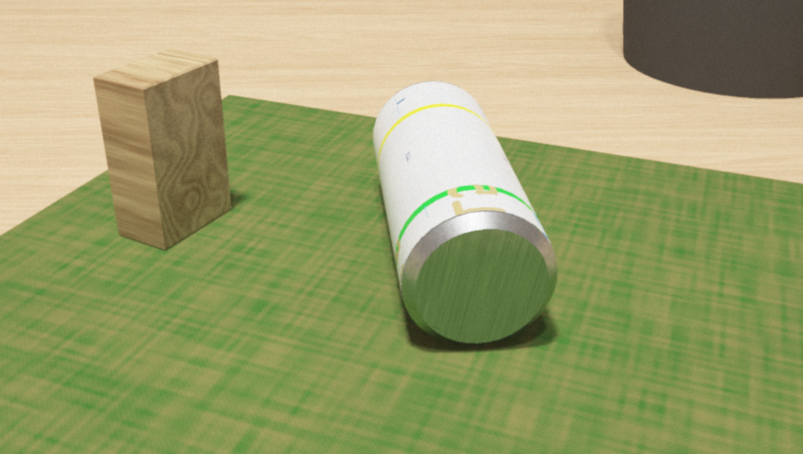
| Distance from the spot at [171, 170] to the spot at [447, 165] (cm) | 11.5 centimetres |
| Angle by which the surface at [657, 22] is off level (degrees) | 84 deg |
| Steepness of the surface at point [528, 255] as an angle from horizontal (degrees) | 90 deg |
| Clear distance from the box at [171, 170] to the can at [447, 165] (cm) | 6.5 centimetres |
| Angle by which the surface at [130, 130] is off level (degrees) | 90 deg |
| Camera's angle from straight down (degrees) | 61 deg |
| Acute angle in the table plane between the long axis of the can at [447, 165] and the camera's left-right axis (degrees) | 84 deg |
